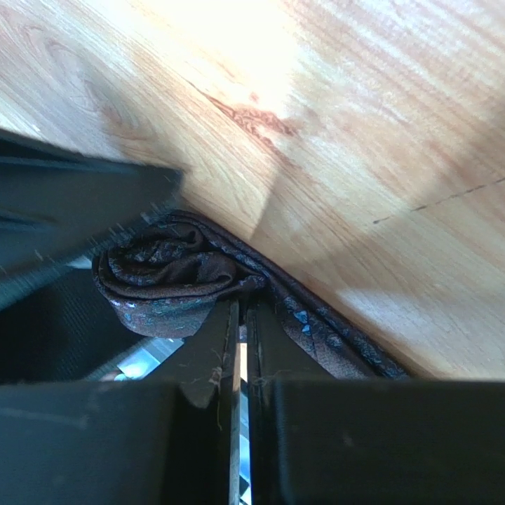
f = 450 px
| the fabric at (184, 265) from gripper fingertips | 0.024m |
